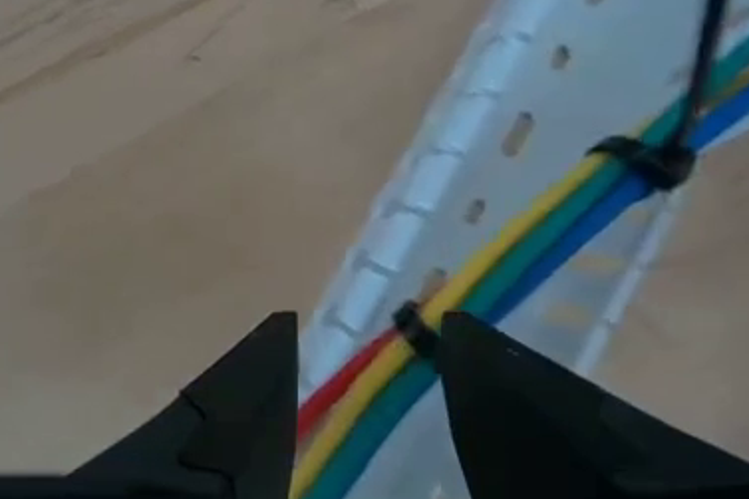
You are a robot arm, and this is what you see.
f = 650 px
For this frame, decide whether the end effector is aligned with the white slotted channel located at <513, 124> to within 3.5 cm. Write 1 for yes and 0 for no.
0
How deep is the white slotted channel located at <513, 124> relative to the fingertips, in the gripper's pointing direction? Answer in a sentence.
Ignoring sideways offset, the white slotted channel located at <513, 124> is ahead of the fingertips along the approach axis by 7.9 cm.
